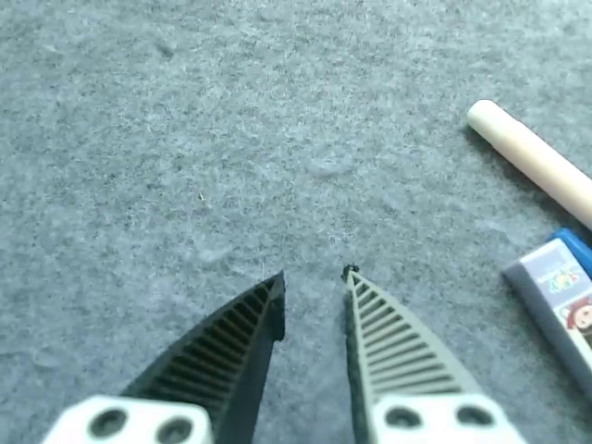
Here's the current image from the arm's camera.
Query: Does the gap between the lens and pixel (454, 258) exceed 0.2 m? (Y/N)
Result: N
